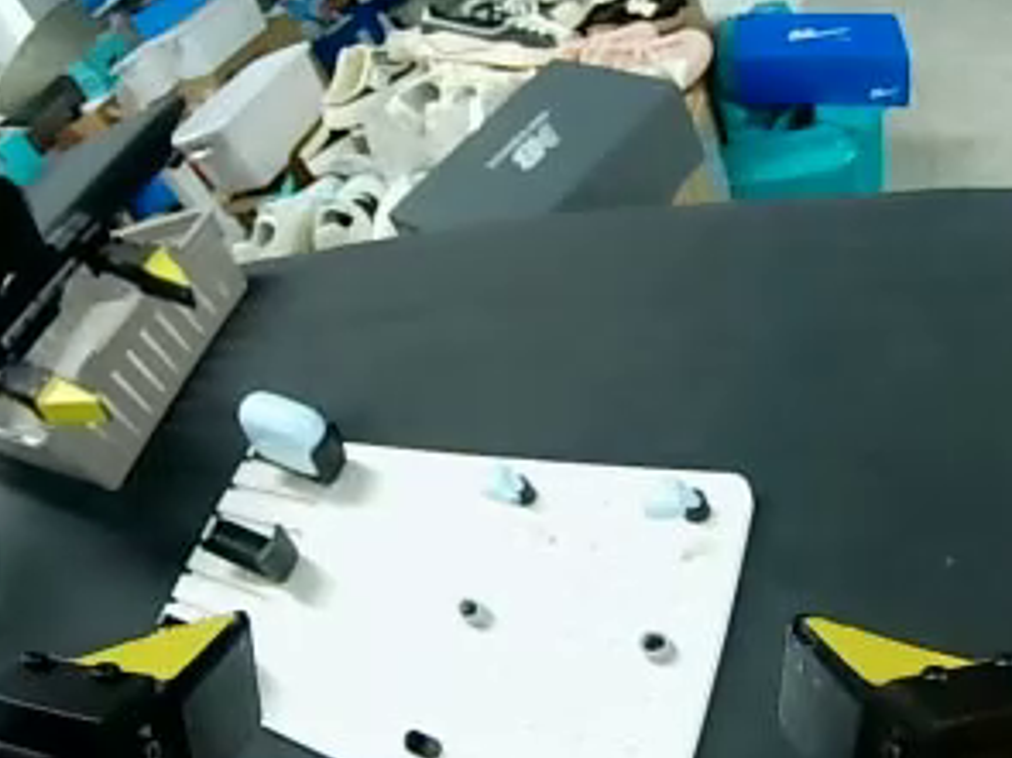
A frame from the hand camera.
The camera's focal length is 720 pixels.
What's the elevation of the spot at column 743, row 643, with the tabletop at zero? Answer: 0.0 cm
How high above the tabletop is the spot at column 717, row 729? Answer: 0.0 cm
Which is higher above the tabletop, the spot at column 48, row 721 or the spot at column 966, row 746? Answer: The spot at column 48, row 721
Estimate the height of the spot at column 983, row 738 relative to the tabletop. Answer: 17.9 cm
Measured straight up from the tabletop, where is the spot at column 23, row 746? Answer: 22.2 cm
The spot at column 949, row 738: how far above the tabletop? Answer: 18.2 cm
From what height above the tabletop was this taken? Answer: 26.6 cm
